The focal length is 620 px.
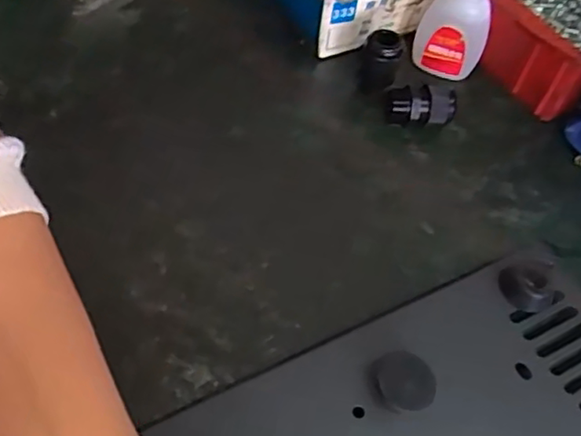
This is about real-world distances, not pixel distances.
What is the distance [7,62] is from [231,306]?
230 millimetres

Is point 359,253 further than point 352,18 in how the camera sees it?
No

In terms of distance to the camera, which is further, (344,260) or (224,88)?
(224,88)

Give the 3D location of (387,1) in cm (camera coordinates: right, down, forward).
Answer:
(6.6, -14.7, 42.2)

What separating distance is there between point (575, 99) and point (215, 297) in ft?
0.867

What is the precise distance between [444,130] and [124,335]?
238mm

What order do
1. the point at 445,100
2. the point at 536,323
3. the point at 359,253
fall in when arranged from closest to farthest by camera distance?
the point at 536,323 < the point at 359,253 < the point at 445,100

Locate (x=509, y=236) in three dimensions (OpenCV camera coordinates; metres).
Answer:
(0.127, 0.010, 0.369)

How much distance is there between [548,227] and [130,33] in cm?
30.2

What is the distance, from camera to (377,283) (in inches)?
13.33

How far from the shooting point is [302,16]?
0.429m

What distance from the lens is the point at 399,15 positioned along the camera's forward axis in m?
0.439

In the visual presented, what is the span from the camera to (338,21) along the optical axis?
41.5 cm

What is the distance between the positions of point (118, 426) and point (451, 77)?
0.328 m

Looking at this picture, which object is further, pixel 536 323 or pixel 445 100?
pixel 445 100

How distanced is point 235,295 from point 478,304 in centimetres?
12.5

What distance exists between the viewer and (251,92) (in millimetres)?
414

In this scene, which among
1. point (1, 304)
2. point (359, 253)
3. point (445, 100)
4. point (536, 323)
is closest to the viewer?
point (1, 304)

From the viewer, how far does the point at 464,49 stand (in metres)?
0.420

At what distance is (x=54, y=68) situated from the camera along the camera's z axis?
0.403 m

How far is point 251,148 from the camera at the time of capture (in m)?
0.382

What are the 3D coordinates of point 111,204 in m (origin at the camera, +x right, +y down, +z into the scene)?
(-0.104, -0.008, 0.356)

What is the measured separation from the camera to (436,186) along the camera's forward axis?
383 millimetres
